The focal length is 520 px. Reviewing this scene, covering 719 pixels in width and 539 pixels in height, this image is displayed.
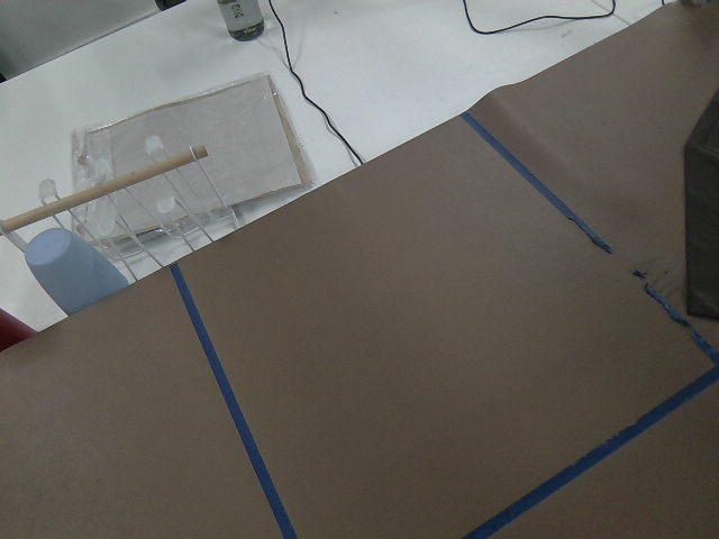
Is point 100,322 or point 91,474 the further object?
point 100,322

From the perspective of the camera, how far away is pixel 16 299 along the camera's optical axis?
72.7cm

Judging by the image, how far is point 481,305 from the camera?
0.526 meters

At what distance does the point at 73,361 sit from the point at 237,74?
586 mm

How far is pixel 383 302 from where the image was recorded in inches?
21.36

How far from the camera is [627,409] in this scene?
1.500 feet

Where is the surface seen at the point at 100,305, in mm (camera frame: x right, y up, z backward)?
(-294, -38, -591)

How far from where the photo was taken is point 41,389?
21.50 inches

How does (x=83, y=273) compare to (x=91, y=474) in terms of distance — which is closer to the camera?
(x=91, y=474)

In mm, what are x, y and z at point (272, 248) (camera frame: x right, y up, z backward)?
(-100, 27, -597)

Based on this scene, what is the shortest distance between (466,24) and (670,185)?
51.5 centimetres

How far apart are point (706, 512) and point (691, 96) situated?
1.574 feet

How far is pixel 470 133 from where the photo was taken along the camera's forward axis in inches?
25.47

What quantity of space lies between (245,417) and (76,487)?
168 millimetres

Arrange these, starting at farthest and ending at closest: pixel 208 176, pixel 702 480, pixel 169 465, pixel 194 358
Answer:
pixel 208 176, pixel 194 358, pixel 169 465, pixel 702 480

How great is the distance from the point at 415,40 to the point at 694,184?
1.765ft

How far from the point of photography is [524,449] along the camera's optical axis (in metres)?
0.452

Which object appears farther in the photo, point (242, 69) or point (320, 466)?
point (242, 69)

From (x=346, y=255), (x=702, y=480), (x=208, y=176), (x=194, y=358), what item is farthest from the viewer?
(x=208, y=176)

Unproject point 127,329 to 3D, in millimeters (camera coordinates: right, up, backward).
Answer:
(-253, -62, -570)

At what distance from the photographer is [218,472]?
1.569ft

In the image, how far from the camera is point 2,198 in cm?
84.3

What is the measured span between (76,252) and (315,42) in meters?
0.591
